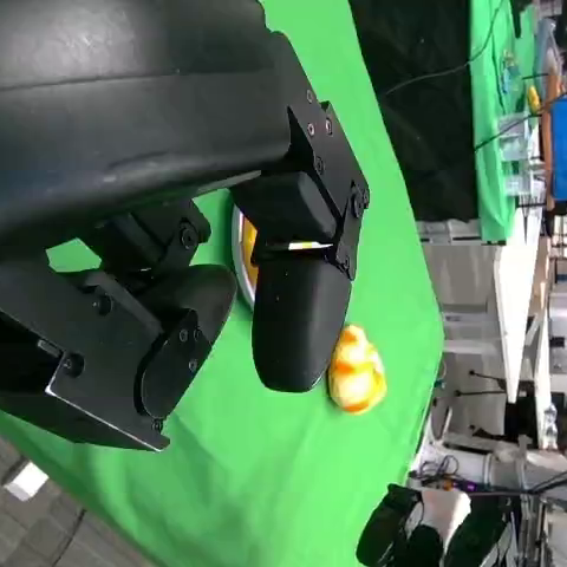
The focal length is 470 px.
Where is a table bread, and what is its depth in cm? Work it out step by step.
Pixel: (356, 369)
Opposite edges: (357, 326), (357, 414)
Apparent span = 414 - 326 = 88 px
Physical span: about 10.2 cm
Distance from the camera = focal length * physical span / apparent span = 470 * 10.2 / 88 = 54.5 cm
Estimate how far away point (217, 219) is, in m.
0.385
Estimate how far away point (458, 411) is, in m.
2.596
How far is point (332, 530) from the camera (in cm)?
54.8
